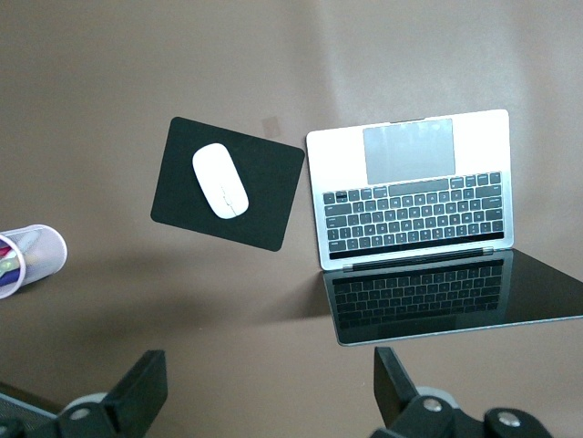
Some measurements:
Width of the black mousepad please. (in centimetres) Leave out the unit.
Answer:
20.5
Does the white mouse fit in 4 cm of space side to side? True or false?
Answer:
false
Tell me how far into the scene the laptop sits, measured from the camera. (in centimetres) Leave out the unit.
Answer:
53.4
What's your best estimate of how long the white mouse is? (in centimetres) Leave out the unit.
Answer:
11.2
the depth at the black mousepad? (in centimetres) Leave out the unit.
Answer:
53.7
